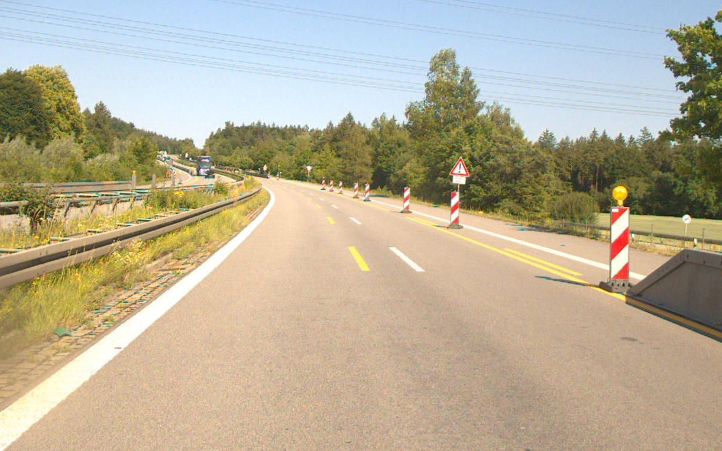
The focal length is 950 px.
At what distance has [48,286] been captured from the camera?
31.8ft

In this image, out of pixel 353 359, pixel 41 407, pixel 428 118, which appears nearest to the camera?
pixel 41 407

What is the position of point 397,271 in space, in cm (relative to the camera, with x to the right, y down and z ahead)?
(60, 73, 1580)

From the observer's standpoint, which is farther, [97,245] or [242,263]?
[242,263]

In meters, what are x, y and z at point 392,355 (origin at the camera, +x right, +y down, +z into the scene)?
(0.27, 1.08, 8.38)

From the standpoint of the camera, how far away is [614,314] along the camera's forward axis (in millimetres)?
11129

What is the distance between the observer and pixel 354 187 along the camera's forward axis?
78013 mm

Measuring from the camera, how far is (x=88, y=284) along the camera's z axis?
11053 millimetres

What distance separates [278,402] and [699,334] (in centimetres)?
509

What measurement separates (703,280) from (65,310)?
7223 mm

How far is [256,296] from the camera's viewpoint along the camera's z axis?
1223 centimetres

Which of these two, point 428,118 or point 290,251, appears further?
point 428,118

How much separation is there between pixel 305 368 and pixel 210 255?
10.7 meters

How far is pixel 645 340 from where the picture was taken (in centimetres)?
928

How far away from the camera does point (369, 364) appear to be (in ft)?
26.0

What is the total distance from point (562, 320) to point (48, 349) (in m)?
5.37

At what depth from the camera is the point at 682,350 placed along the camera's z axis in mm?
8742

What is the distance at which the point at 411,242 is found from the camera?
917 inches

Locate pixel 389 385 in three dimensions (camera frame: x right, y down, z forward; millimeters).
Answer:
(204, 1119, 7082)

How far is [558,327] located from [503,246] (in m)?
12.2

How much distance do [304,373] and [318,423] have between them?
4.89ft

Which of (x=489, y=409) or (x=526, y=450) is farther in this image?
(x=489, y=409)

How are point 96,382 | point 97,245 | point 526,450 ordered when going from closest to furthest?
point 526,450, point 96,382, point 97,245
